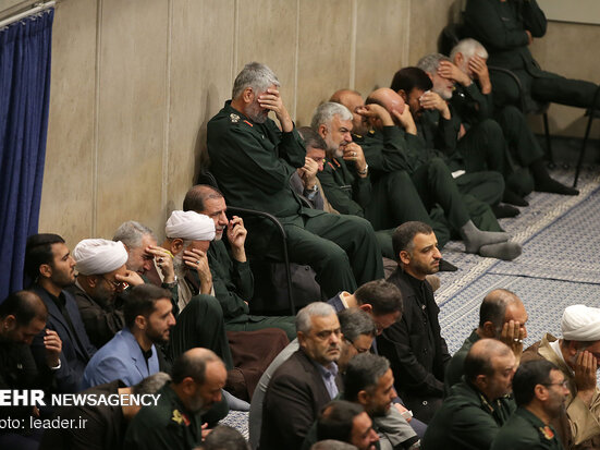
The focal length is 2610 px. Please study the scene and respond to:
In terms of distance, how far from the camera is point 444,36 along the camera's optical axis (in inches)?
883

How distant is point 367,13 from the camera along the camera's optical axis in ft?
65.6

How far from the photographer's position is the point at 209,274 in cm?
1341

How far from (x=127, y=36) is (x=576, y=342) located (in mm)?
3479

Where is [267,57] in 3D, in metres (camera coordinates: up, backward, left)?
(1.09, -17.00, 0.21)

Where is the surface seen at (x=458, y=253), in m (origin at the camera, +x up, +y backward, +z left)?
(-0.20, -18.44, -1.12)

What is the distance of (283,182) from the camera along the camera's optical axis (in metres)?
15.1

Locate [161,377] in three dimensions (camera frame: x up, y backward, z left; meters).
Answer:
(-0.58, -9.96, 0.53)

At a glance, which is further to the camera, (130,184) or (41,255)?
(130,184)

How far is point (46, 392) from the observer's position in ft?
37.2

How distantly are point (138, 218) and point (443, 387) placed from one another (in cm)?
302

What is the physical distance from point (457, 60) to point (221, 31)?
17.7 ft

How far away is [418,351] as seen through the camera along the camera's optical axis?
512 inches

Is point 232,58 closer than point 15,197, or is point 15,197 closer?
point 15,197

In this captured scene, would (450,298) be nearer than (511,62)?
Yes

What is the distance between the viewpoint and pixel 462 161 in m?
20.5

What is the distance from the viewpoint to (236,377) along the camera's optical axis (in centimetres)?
1319

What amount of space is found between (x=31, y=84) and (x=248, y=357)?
242 centimetres

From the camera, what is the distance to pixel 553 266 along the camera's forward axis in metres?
18.1

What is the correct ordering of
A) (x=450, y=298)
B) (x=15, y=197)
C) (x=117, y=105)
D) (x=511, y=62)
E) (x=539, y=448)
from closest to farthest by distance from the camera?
(x=539, y=448) → (x=15, y=197) → (x=117, y=105) → (x=450, y=298) → (x=511, y=62)

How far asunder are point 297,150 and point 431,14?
6.83m

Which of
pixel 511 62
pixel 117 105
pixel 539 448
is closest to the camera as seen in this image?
pixel 539 448

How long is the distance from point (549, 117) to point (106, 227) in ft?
32.7
